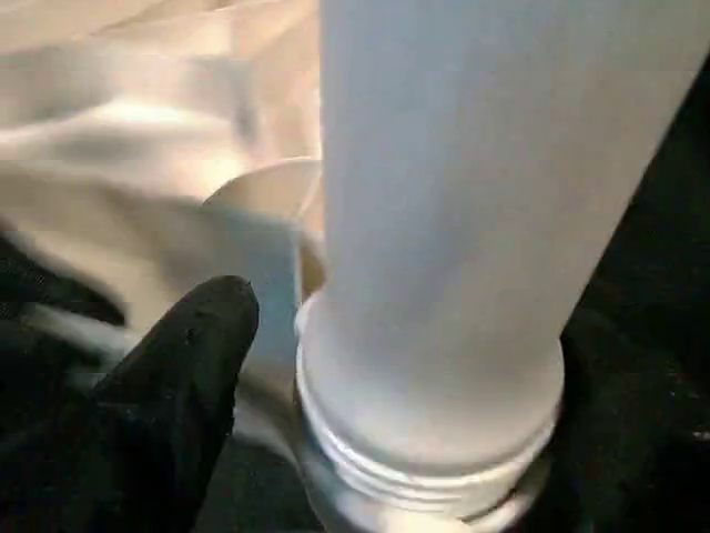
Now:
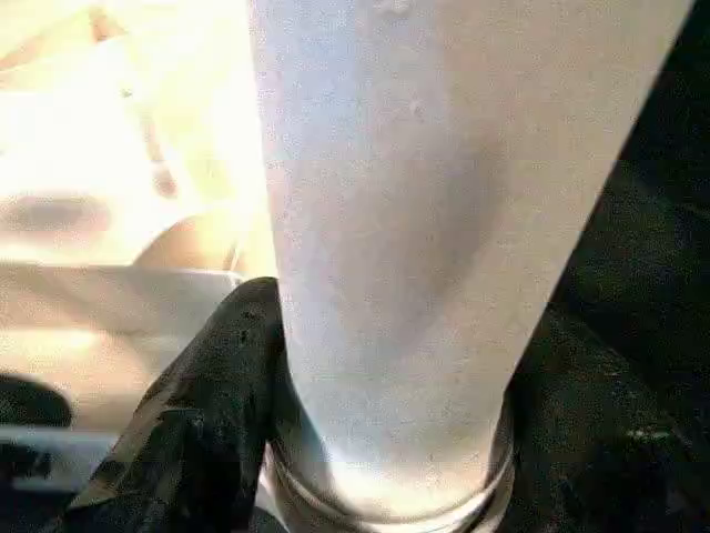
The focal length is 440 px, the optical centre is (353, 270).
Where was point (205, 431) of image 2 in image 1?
on the gripper
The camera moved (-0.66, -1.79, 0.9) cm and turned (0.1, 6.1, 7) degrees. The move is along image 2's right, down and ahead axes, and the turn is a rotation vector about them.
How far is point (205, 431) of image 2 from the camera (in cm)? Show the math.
In image 1: it moves with the camera, so can't triangulate
Estimated depth ≈ 6.0 cm
